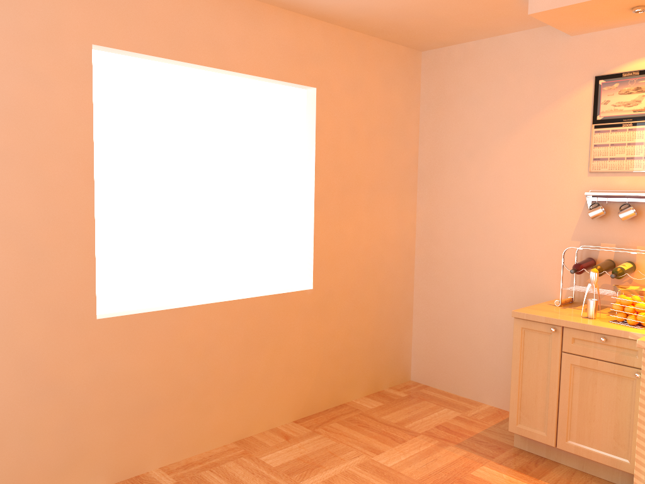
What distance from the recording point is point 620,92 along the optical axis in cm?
342

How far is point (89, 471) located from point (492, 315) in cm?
283

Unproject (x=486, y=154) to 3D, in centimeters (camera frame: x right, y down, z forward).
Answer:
(121, -65, 410)

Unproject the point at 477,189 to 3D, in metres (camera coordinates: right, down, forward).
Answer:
(1.16, -0.39, 4.17)

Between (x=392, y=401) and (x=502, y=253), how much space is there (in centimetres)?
138

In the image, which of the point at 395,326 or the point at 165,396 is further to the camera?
the point at 395,326

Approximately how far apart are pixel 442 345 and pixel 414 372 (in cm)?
39

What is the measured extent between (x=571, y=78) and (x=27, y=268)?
3.38 m

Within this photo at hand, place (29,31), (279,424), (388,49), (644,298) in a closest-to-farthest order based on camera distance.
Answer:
(29,31), (644,298), (279,424), (388,49)

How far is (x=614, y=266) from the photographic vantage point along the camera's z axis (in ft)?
11.3

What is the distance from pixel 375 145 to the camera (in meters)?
4.18

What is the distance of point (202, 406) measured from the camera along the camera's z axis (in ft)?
10.9

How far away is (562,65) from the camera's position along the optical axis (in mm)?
3675

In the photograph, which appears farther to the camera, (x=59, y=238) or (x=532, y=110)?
(x=532, y=110)

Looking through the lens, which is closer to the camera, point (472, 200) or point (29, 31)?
point (29, 31)

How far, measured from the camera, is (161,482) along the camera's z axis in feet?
9.80

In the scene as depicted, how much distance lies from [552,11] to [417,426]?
106 inches

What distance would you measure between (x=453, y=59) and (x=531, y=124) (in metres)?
0.85

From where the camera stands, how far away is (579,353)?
3086 millimetres

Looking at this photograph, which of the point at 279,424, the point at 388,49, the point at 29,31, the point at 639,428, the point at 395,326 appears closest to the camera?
the point at 29,31

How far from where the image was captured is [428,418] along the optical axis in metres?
3.92

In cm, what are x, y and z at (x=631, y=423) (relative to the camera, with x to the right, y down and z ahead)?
(161, 94, 291)

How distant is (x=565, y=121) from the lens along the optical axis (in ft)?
12.1
